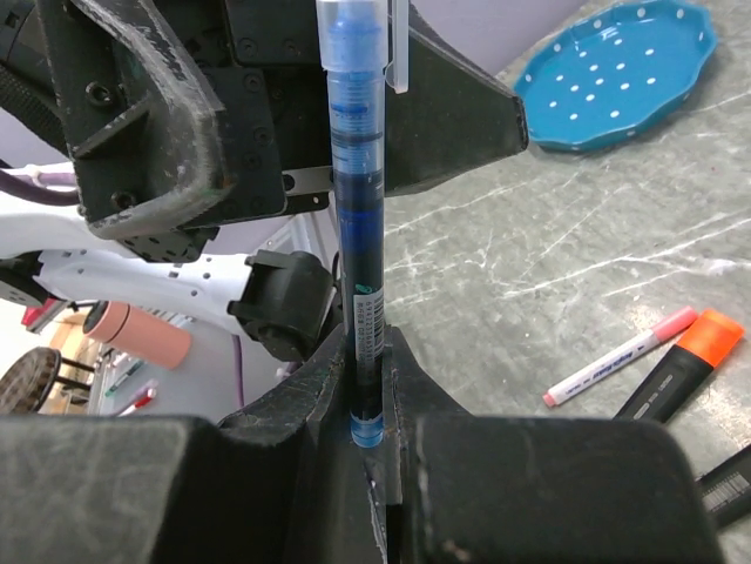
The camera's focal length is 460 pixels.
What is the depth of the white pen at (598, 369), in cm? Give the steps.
Physical size ≈ 12.4 cm
Edge pixels: (545, 402), (695, 311)
Apparent size = √((695 - 545)² + (402 - 311)²) = 175 px
Distance from the camera = focal length × physical size / apparent size = 460 × 12.4 / 175 = 32.6 cm
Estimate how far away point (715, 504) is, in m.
0.261
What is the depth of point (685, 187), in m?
0.380
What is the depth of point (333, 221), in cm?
65.3
